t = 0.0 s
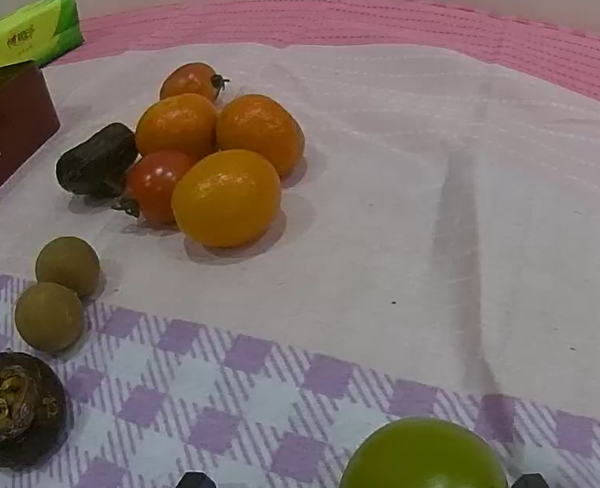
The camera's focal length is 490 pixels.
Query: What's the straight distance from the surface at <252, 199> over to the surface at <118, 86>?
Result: About 22.5 cm
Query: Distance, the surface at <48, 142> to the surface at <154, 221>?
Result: About 14.5 cm
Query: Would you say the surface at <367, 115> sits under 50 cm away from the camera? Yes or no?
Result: Yes
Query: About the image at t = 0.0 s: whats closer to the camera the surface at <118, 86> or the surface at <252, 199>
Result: The surface at <252, 199>
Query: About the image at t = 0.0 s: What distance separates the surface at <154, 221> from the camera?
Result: About 20.2 cm
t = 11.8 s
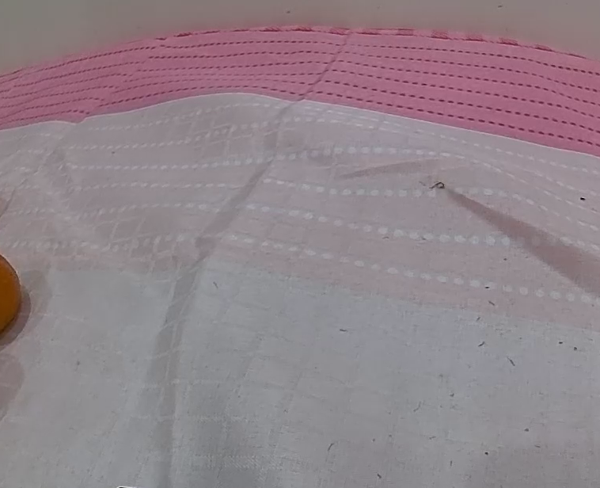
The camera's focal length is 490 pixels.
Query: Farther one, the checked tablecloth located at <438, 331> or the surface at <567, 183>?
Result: The surface at <567, 183>
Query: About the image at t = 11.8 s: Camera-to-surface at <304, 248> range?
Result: About 16.7 cm
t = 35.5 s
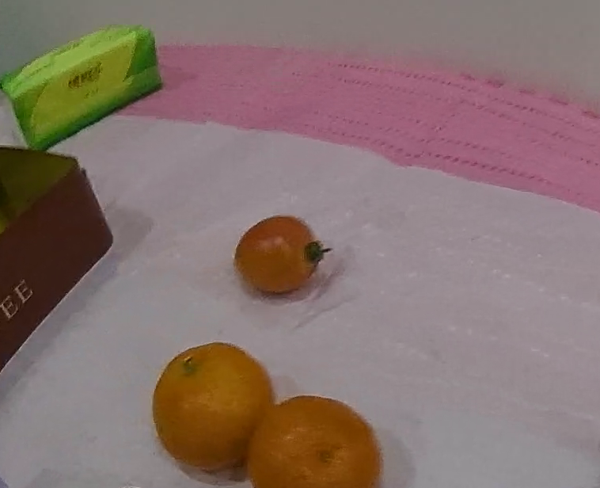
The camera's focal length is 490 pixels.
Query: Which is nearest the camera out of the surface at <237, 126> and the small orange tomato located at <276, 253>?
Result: The small orange tomato located at <276, 253>
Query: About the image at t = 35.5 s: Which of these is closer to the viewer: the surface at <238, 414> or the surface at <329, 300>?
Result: The surface at <238, 414>
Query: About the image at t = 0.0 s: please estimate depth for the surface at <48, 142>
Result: About 28.6 cm
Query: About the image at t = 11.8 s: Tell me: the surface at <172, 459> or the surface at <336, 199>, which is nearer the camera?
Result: The surface at <172, 459>
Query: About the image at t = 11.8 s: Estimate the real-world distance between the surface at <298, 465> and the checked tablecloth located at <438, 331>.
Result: About 5.7 cm
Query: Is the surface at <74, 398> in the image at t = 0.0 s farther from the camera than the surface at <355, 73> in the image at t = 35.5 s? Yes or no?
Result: No
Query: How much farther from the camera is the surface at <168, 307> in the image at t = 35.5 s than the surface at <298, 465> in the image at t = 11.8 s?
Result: 10.1 cm
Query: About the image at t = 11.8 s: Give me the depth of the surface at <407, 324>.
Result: About 13.9 cm
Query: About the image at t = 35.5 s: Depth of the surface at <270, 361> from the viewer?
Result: About 18.2 cm
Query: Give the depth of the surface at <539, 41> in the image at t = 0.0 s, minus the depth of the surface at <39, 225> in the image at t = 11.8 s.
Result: 13.8 cm
